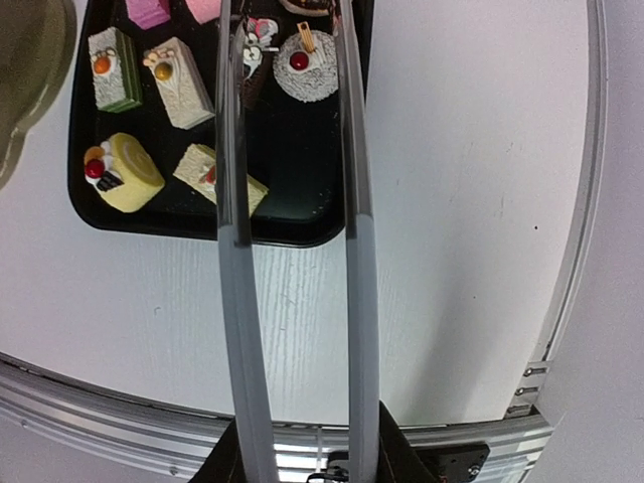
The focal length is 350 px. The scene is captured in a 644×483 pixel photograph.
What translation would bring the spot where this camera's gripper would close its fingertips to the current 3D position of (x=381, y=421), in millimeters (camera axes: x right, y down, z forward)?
(18, -5, -13)

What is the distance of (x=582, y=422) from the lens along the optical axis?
27.2 centimetres

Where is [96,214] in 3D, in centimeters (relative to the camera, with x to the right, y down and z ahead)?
(-18.7, -2.3, 25.5)

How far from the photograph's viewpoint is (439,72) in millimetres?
251

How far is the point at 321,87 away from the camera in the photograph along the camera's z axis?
23.2cm

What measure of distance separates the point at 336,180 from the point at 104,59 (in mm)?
207

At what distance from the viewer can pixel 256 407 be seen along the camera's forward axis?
0.060 meters

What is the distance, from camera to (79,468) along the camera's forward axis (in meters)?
0.345

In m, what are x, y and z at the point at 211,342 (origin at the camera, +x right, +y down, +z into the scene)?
(-0.096, 0.094, 0.306)

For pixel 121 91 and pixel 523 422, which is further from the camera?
pixel 523 422

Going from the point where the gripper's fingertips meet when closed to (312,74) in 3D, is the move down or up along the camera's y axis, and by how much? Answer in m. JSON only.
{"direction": "up", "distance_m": 0.169}

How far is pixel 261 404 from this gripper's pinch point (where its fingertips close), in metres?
0.039

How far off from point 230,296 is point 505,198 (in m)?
0.288

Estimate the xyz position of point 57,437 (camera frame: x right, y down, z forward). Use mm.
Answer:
(-349, 265, 327)

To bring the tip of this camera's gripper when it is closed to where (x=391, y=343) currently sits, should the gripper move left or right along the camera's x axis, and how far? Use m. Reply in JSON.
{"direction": "right", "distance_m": 0.073}

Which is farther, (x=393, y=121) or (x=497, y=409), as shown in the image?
(x=497, y=409)

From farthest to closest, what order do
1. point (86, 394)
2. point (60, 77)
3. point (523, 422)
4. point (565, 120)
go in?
point (523, 422) → point (86, 394) → point (565, 120) → point (60, 77)

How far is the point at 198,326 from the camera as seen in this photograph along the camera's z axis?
0.301 metres

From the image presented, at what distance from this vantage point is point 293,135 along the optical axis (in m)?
0.262

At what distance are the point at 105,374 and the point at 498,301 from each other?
421mm

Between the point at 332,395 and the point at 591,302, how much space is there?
1.002 ft

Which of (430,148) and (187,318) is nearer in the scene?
(430,148)

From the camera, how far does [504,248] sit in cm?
28.9

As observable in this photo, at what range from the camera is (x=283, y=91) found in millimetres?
253

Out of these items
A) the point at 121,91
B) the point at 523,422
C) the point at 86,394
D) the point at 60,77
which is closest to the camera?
the point at 121,91

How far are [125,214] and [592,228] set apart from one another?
1.556ft

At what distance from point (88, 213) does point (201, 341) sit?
15.6cm
